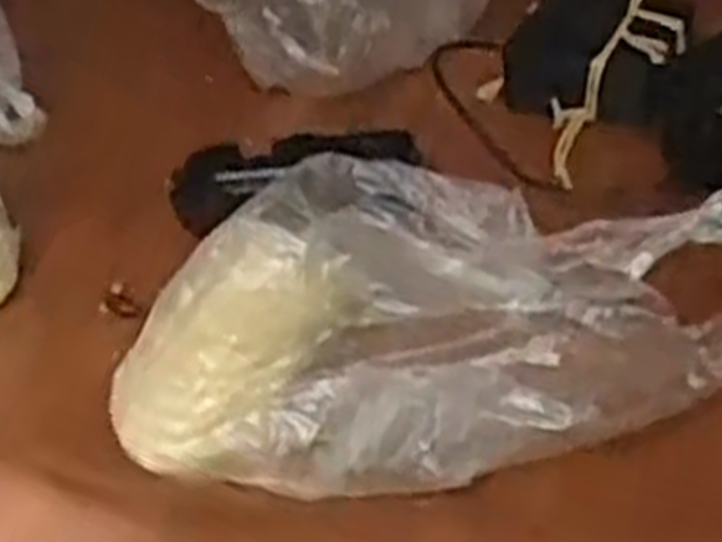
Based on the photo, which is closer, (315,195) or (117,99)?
(315,195)

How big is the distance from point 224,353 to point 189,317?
0.74 inches

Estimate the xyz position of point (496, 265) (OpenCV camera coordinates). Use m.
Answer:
(0.054, -0.002, 0.557)

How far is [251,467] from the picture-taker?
0.498 metres

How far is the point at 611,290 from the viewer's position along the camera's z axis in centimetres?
50.3

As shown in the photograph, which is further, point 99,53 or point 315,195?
point 99,53

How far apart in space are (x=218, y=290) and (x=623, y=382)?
15.4cm

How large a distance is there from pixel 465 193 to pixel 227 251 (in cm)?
11.5

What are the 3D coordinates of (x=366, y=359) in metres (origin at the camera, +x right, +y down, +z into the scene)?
(0.002, 0.032, 0.515)

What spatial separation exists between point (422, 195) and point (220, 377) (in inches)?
4.62

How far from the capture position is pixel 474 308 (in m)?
0.530

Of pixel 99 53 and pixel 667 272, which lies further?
pixel 99 53

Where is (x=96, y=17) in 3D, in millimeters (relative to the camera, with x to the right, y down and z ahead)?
(-249, -239, 1299)

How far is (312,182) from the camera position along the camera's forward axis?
523 millimetres

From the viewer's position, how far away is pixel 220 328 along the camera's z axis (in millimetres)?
515

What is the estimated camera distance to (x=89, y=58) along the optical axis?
1.328 meters

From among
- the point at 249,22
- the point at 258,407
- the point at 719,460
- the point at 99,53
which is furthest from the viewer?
the point at 99,53

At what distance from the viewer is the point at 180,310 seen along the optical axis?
0.525 meters

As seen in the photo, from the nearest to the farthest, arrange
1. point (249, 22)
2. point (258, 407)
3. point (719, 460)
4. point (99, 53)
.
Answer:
point (258, 407) → point (719, 460) → point (249, 22) → point (99, 53)

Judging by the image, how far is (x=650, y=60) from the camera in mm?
690

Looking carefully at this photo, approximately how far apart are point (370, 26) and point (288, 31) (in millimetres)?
41

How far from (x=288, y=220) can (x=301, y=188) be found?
13 millimetres

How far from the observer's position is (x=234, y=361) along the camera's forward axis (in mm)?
515
